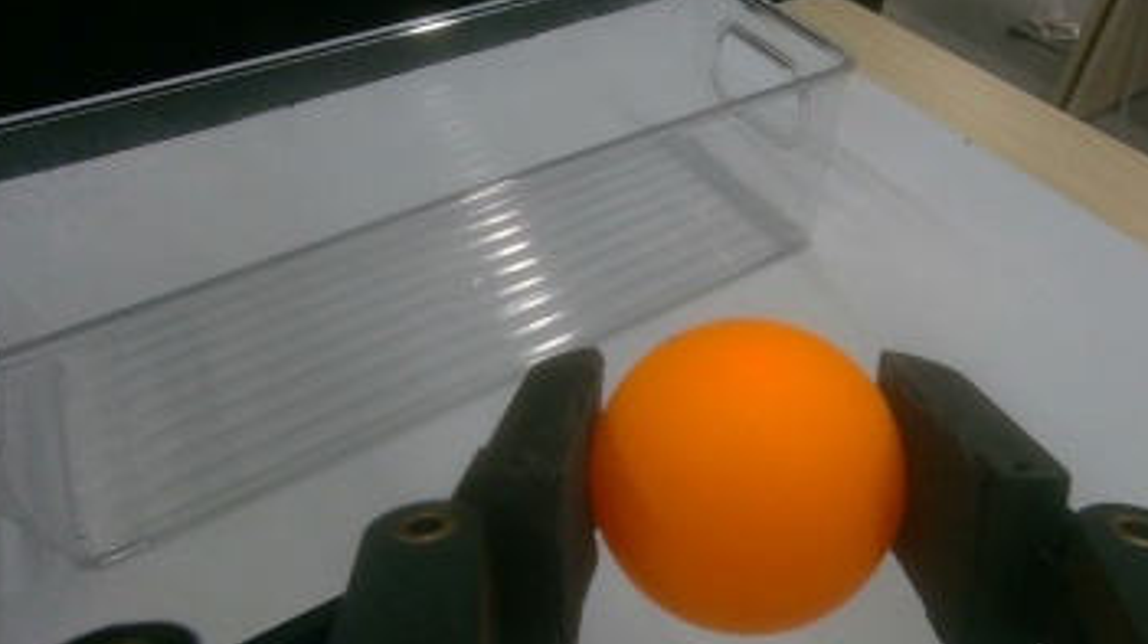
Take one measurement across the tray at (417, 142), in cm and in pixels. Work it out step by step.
Real span ≈ 12.1 cm
Opposite edges: (357, 38), (446, 406)
Span in the image = √((446 - 357)² + (406 - 38)²) = 379 px
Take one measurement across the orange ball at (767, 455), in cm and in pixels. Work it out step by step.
Real span ≈ 3.4 cm
Opposite edges: (638, 585), (858, 366)
Span in the image = √((858 - 638)² + (585 - 366)²) = 310 px
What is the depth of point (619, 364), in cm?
23.6
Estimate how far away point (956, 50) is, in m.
1.830
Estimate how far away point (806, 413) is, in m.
0.068
